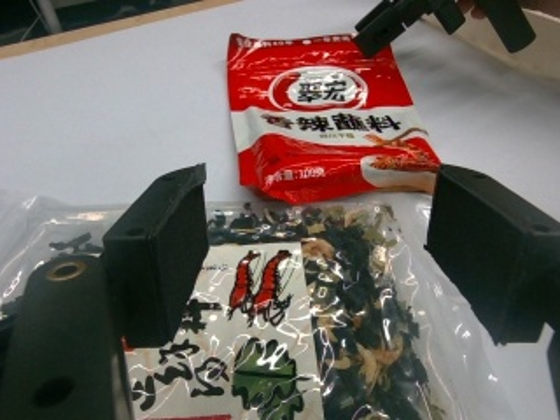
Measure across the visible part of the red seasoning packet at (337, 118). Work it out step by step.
True span ≈ 15.4 cm
Opposite edges: (231, 118), (419, 118)
Span in the image = 419 − 231 = 188 px
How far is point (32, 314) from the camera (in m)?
0.063
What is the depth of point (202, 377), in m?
0.149
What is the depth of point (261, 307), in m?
0.170
